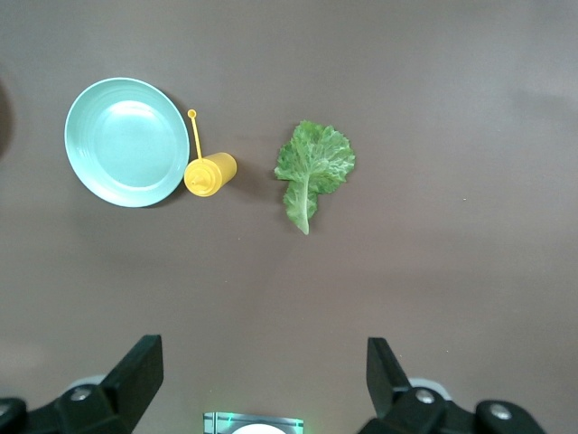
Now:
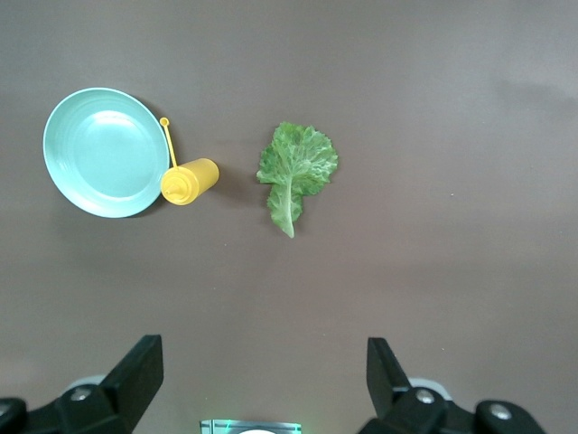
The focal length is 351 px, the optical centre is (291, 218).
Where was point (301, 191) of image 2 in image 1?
[317, 189]
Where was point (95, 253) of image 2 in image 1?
[109, 242]
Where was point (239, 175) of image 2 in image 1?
[257, 171]
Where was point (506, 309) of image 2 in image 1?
[511, 314]
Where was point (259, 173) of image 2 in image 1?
[277, 169]
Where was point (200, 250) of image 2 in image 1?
[213, 242]
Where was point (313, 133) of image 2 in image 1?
[332, 133]
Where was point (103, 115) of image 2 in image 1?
[125, 105]
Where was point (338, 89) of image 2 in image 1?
[358, 90]
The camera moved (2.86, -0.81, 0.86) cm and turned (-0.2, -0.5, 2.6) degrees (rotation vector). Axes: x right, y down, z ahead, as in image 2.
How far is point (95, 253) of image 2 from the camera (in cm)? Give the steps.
Match in image 1: (109, 242)
Lens distortion: small
Corrected for the turn = (109, 242) rotated by (0.2, 0.5, -2.6) degrees = (114, 249)
Parallax in x = 114 - 95 = 19 px
Pixels from centre = 114 - 291 = -177 px
Depth = (focal length * move right - pixels from centre * move ahead) / parallax = (351 * 2.86 - (-177) * 0.86) / 19 = (1003.86 - (-152.22)) / 19 = 1156.08 / 19 = 60.8 cm
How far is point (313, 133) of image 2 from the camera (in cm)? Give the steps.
Match in image 1: (332, 133)
Lens distortion: small
Corrected for the turn = (332, 133) rotated by (0.2, 0.5, -2.6) degrees = (331, 130)
Parallax in x = 331 - 313 = 18 px
Pixels from centre = 331 - 291 = 40 px
Depth = (focal length * move right - pixels from centre * move ahead) / parallax = (351 * 2.86 - 40 * 0.86) / 18 = (1003.86 - 34.4) / 18 = 969.46 / 18 = 53.9 cm
